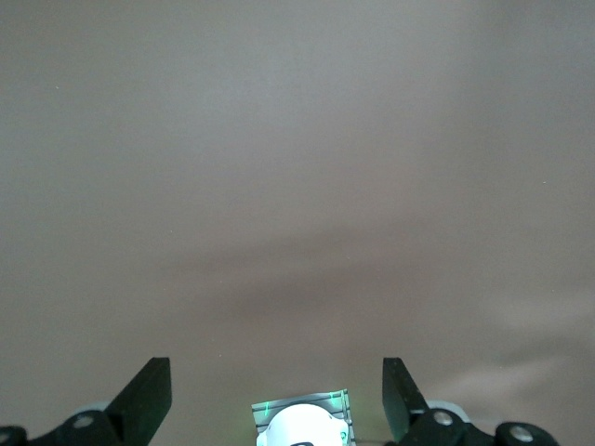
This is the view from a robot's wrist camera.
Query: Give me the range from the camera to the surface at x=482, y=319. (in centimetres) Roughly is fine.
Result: That's 71 centimeters.
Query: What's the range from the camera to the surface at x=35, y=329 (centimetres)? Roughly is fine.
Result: 65 centimeters from the camera.
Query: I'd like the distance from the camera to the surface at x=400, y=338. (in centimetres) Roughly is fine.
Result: Close to 71 centimeters.
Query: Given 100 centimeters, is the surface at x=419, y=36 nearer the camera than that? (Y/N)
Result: Y
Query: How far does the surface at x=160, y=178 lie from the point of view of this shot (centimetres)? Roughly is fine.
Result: I'd say 61 centimeters.
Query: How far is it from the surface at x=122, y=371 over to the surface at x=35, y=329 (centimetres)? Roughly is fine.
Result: I'd say 17 centimeters.
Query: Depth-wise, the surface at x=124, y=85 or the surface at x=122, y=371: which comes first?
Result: The surface at x=124, y=85 is nearer.
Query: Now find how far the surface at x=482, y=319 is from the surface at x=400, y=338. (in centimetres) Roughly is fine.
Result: roughly 17 centimeters
